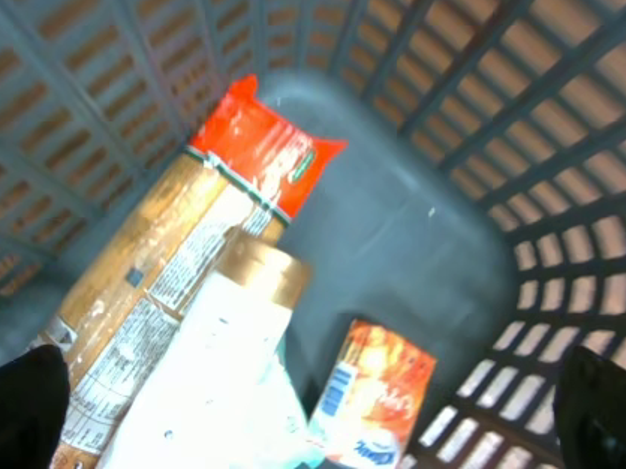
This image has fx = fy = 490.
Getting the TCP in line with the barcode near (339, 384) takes 2.0 cm to the right and 13.8 cm down.
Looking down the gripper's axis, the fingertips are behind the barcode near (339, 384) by 12.7 cm.
